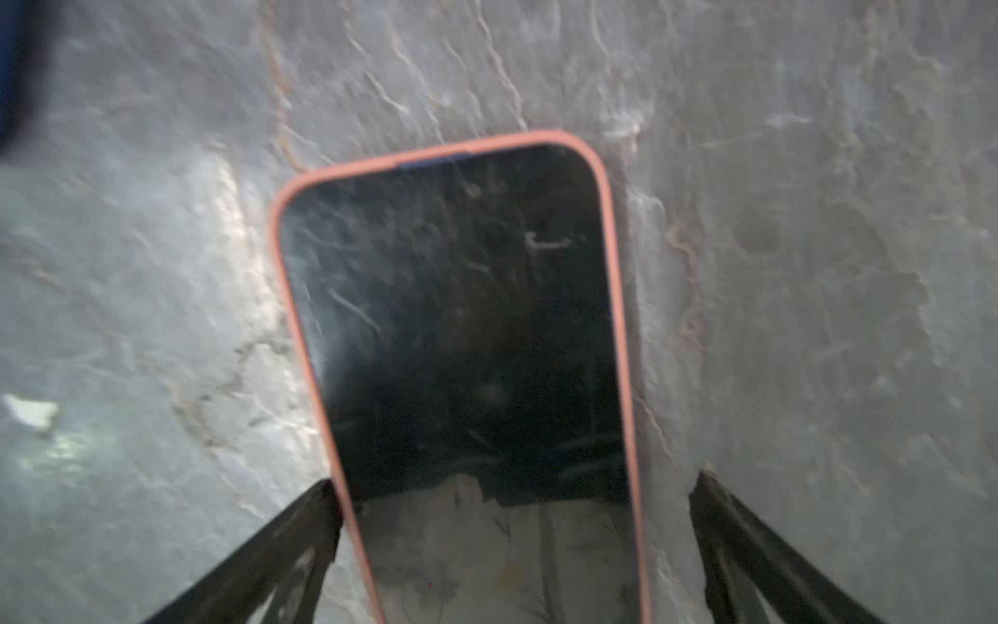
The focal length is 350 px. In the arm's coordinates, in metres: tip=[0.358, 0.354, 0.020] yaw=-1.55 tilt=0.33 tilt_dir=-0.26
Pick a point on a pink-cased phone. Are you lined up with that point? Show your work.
Pink-cased phone: pixel (453, 324)
Going straight down, the gripper lands at: (508, 500)
Error right in the image ≈ -0.013 m
Error up in the image ≈ 0.046 m
Image right, in the arm's axes = (cos(yaw), sin(yaw)) = (cos(-1.55), sin(-1.55)) = (0.021, -1.000)
Image up, in the arm's axes = (-sin(yaw), cos(yaw)) = (1.000, 0.021)
Move = error right · image right + error up · image up = -0.013 · (0.021, -1.000) + 0.046 · (1.000, 0.021) = (0.046, 0.014) m
Target = tip + move = (0.358, 0.354) + (0.046, 0.014) = (0.404, 0.368) m
Length of the move = √(0.046² + 0.014²) = 0.048 m
Lined up (within 0.02 m)? 0.048 ≥ 0.02, so no
